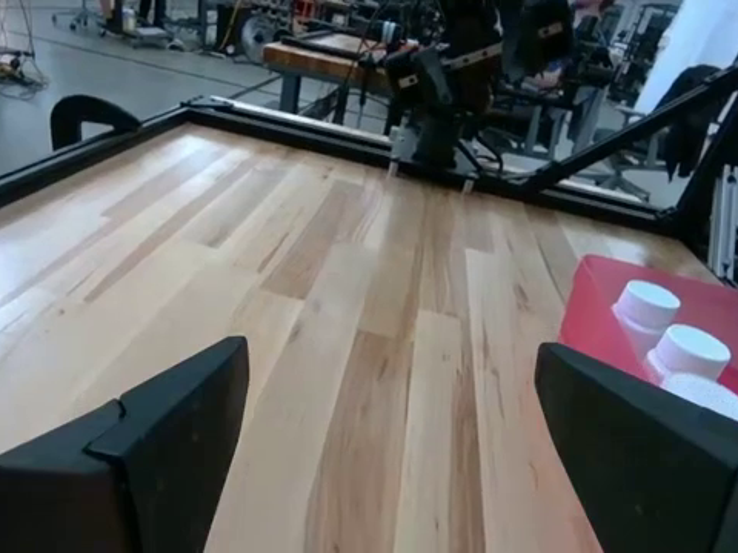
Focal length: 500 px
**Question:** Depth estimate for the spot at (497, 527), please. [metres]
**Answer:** 0.250 m

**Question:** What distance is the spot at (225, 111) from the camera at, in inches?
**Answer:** 30.1 in

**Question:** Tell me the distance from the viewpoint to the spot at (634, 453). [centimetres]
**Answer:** 7.7 cm

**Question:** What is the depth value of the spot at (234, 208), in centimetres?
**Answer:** 50.7 cm

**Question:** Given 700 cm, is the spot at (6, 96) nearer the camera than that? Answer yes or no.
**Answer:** yes

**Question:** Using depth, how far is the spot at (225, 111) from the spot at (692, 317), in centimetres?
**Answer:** 66.8 cm

